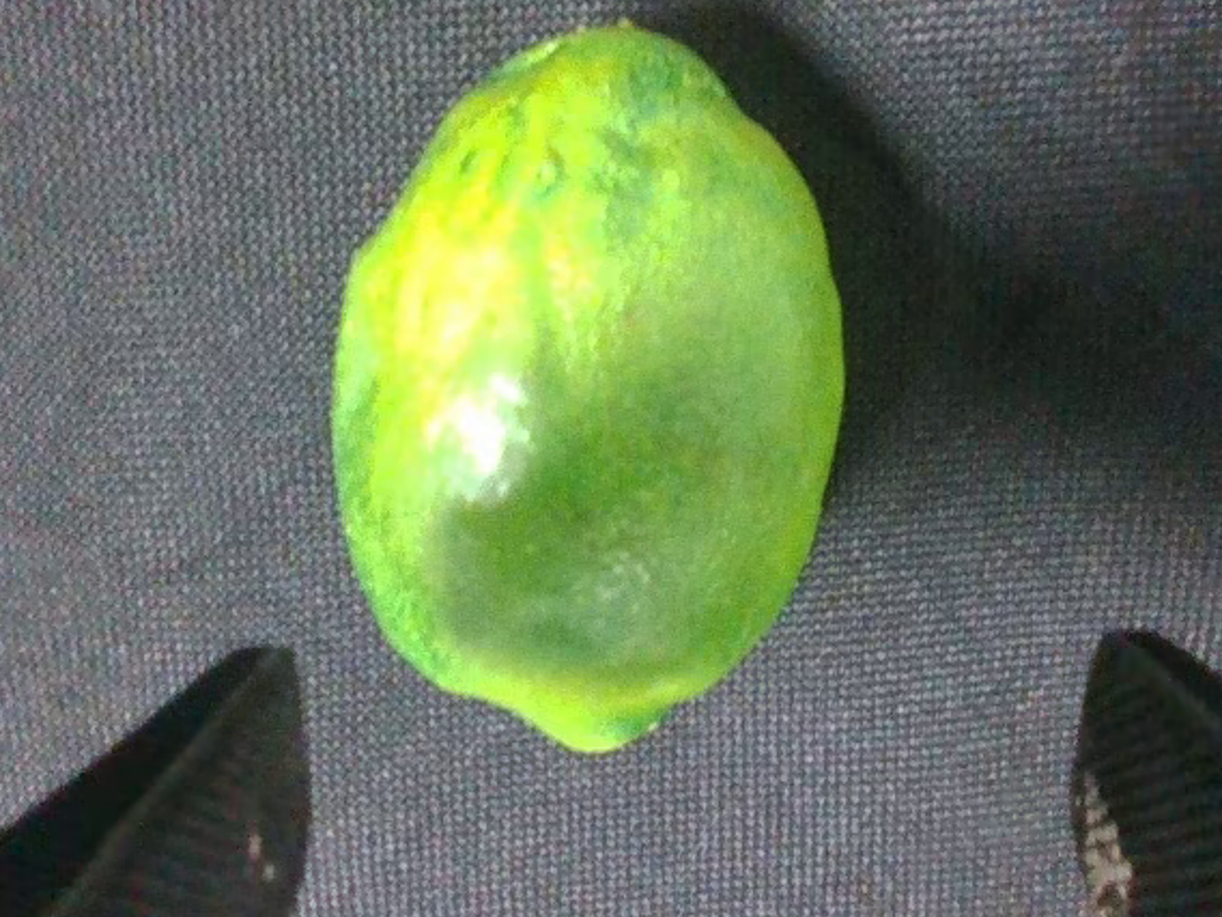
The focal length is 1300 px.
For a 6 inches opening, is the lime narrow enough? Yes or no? Yes
